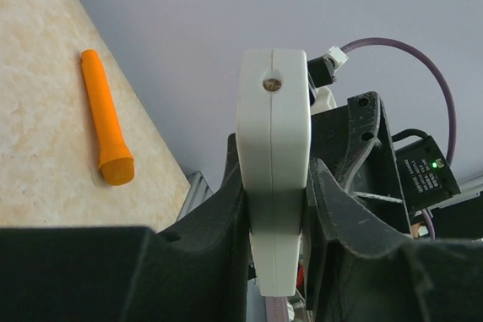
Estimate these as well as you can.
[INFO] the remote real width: 2 centimeters.
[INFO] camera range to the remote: 9 centimeters.
